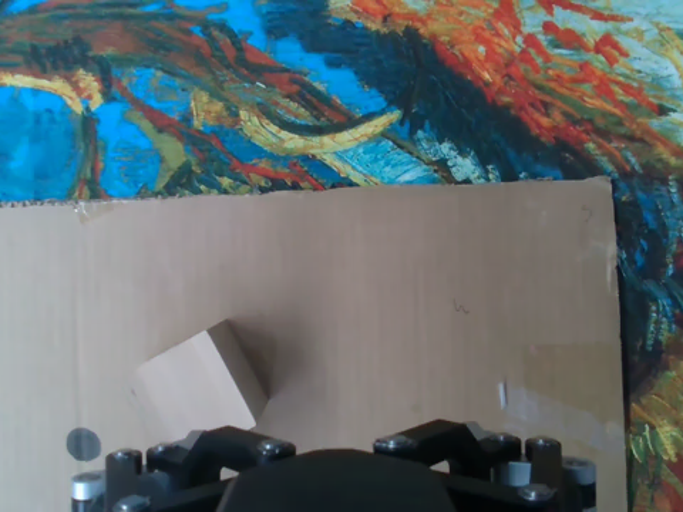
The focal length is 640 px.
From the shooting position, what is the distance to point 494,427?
42.2cm

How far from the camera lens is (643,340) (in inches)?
16.92

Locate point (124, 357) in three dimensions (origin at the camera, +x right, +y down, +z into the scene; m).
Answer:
(-0.140, 0.066, 0.419)

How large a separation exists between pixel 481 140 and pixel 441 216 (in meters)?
0.058

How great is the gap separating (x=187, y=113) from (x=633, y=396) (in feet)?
1.153

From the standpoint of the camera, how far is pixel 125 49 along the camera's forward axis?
1.394ft

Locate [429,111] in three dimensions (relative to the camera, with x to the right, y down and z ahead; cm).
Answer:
(5.8, -9.6, 42.7)

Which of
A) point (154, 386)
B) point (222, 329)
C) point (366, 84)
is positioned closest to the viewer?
point (154, 386)

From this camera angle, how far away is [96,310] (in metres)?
0.419

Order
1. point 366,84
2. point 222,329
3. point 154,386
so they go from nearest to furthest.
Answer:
point 154,386, point 222,329, point 366,84

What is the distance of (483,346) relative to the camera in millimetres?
422

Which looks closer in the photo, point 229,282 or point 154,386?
point 154,386

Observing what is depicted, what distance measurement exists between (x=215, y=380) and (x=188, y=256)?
96mm

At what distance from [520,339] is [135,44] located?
319 mm

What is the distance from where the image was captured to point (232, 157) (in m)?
0.425

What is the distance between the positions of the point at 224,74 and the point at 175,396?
0.687 feet

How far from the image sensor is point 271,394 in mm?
419

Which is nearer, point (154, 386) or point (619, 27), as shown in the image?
point (154, 386)

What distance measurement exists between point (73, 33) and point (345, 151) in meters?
0.194

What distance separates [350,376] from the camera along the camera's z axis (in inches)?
16.53

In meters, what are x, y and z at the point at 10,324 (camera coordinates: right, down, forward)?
(-0.213, 0.044, 0.418)

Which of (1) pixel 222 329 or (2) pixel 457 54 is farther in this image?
(2) pixel 457 54

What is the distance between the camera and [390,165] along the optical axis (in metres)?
0.426
